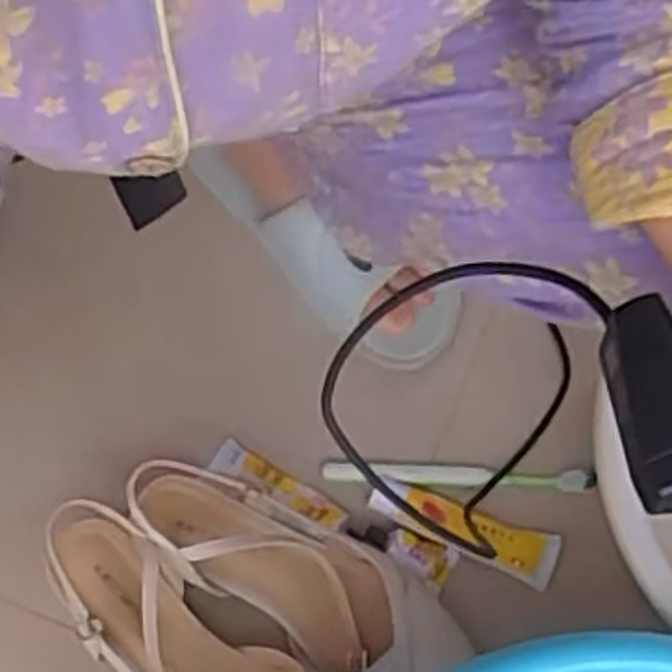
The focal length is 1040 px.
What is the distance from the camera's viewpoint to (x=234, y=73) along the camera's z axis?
31.0cm

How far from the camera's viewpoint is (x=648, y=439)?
34.2cm

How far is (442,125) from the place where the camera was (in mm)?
445

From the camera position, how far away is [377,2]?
30.2 cm

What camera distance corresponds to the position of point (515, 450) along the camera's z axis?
713 millimetres

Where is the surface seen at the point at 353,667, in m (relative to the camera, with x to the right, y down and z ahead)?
(0.011, 0.205, 0.623)

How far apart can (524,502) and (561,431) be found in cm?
6.0

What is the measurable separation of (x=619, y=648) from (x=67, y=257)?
484mm

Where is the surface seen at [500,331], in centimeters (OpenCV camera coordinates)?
(11.9, -0.2, 76.1)

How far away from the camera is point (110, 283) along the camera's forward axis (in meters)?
0.777

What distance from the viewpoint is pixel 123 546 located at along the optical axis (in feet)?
2.058

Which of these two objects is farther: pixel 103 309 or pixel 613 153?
pixel 103 309

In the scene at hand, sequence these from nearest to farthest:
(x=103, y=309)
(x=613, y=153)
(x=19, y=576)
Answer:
(x=613, y=153) → (x=19, y=576) → (x=103, y=309)

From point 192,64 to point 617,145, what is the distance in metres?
0.146

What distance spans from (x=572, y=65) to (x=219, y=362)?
0.426 meters

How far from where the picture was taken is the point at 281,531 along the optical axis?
641mm

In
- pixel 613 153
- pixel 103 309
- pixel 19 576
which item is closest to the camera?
pixel 613 153

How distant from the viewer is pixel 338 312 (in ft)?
2.375

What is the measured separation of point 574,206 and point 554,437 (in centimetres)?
31.7

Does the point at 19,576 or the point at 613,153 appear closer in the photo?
the point at 613,153

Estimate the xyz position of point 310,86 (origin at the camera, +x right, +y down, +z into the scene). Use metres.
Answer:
(-0.008, -0.074, 0.324)

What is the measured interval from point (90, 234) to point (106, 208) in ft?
0.080
